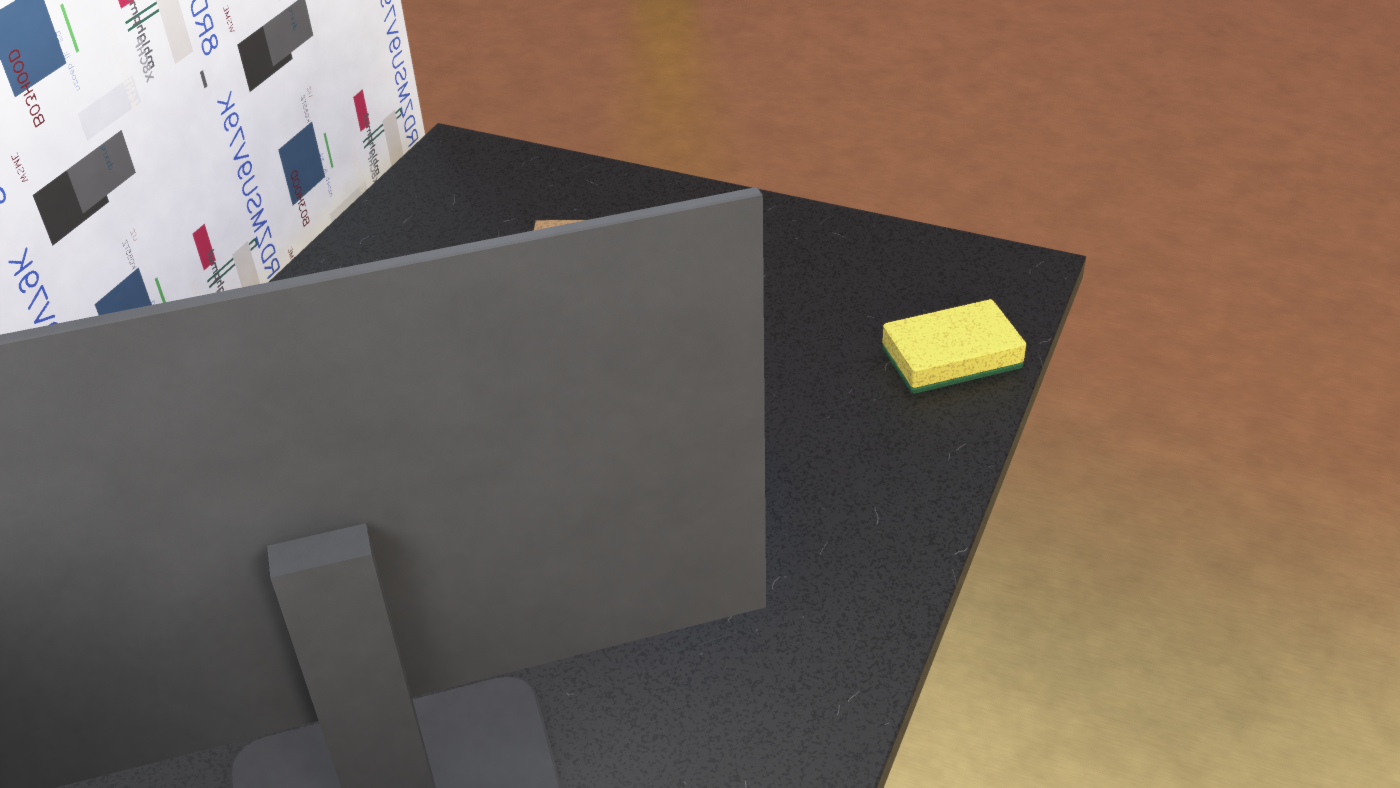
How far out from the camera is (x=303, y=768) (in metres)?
1.028

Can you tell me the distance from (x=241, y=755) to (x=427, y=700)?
0.134 metres

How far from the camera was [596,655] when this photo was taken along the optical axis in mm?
1107

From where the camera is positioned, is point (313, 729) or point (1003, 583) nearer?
point (313, 729)

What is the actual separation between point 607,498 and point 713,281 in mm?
160

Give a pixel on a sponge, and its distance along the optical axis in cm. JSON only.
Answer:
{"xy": [953, 346], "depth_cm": 132.2}

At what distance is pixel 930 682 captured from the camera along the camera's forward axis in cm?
187.0

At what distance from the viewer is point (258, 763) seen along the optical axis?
103.2 cm

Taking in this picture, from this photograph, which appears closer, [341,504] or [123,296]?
[341,504]

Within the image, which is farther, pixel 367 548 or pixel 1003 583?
pixel 1003 583

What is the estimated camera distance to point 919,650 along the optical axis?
1100mm

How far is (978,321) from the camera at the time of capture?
53.06 inches

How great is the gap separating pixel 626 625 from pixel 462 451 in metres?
0.197

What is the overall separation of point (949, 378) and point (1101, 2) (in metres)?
2.225

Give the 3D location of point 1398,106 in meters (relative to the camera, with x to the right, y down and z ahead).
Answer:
(1.373, -0.565, 2.885)

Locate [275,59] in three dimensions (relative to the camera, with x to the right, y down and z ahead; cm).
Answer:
(-42.2, -33.2, 145.8)

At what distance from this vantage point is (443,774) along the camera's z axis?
1020 millimetres

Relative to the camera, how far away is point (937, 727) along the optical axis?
181.7 cm
